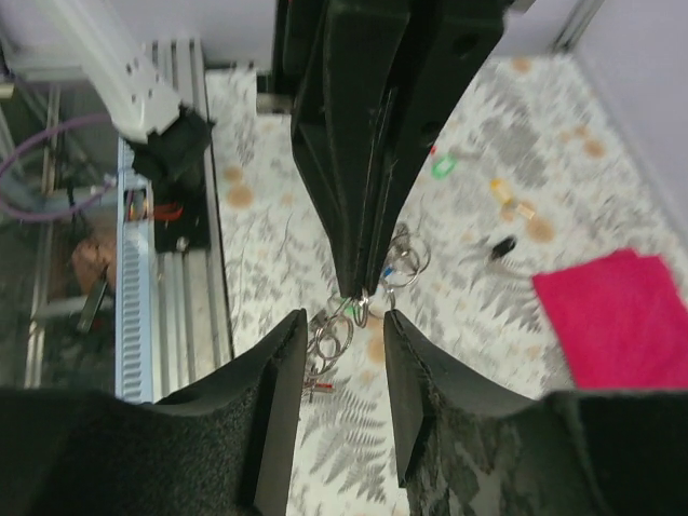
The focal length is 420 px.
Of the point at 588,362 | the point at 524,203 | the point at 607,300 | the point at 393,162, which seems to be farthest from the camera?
the point at 524,203

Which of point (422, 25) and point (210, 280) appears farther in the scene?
point (210, 280)

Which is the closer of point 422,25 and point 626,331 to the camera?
point 422,25

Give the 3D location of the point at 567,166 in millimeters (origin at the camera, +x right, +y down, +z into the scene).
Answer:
(377, -154, 705)

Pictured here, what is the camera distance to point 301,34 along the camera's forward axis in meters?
0.141

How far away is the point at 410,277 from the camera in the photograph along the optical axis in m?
0.582

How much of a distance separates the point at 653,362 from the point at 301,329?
0.604 m

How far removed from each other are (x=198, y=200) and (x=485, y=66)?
583 millimetres

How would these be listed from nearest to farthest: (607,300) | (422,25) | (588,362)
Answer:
(422,25)
(588,362)
(607,300)

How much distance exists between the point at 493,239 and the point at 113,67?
20.28 inches

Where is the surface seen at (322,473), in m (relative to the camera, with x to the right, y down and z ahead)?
(-0.024, 0.240, 0.466)

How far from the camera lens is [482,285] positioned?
1.935 ft

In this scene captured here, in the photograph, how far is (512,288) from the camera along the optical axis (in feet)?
1.944

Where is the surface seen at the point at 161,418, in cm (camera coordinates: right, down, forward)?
(-1.8, 1.6, 4.2)

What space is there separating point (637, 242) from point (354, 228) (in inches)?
26.30

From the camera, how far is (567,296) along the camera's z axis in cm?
58.0

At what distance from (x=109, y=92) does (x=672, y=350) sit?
0.748 m

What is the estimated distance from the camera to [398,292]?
0.570 m

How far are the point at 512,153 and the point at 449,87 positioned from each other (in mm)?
628

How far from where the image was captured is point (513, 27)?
2.721 ft

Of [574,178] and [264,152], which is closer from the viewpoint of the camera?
[264,152]

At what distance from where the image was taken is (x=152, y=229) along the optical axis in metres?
0.567

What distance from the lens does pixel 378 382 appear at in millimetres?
515
